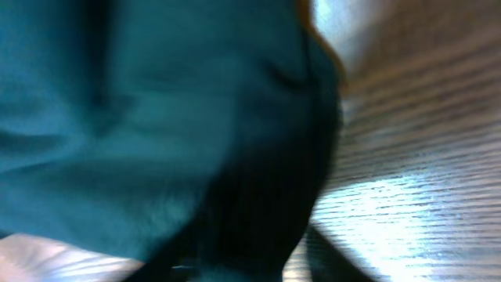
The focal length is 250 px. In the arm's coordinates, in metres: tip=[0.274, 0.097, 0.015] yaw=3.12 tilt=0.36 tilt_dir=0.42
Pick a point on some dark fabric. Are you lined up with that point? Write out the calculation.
Dark fabric: pixel (169, 121)
Going straight down, the gripper lands at: (260, 201)
Gap right in the picture ≈ -0.043 m
Gap up in the picture ≈ 0.029 m
Picture right, in the arm's axes = (cos(yaw), sin(yaw)) = (cos(3.12), sin(3.12)) = (-1.000, 0.022)
Picture up, in the arm's axes = (-sin(yaw), cos(yaw)) = (-0.022, -1.000)
Move = gap right × picture right + gap up × picture up = -0.043 × (-1.000, 0.022) + 0.029 × (-0.022, -1.000) = (0.042, -0.030) m
Target = tip + move = (0.274, 0.097) + (0.042, -0.030) = (0.316, 0.067) m
Distance to move = √(0.042² + (-0.030)²) = 0.052 m
Lined up (within 0.02 m)? 0.052 ≥ 0.02, so no
